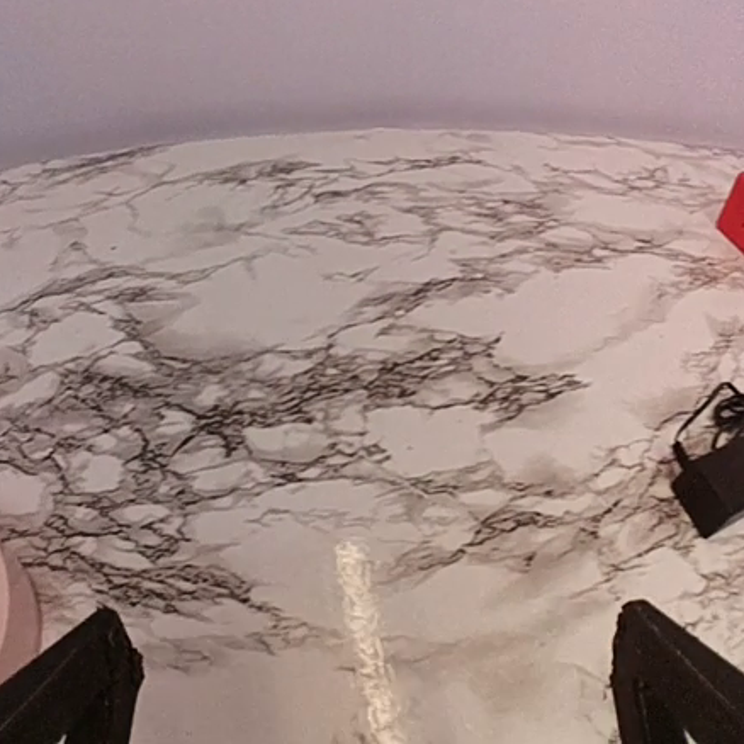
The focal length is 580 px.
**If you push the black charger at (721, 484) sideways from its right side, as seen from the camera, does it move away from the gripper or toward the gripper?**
toward the gripper

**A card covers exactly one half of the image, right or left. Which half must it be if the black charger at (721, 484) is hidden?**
right

